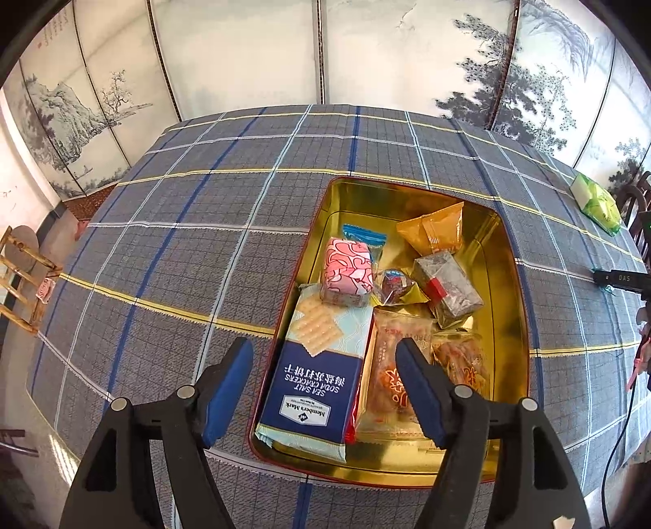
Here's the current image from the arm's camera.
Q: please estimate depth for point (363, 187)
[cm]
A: About 22.8 centimeters from the camera.
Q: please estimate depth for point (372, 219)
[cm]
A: About 25.6 centimeters from the camera.
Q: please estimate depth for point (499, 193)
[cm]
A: About 28.9 centimeters from the camera.
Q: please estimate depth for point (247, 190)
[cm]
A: About 29.6 centimeters from the camera.
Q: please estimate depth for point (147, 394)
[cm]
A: About 16.5 centimeters from the camera.
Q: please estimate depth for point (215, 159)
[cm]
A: About 34.7 centimeters from the camera.
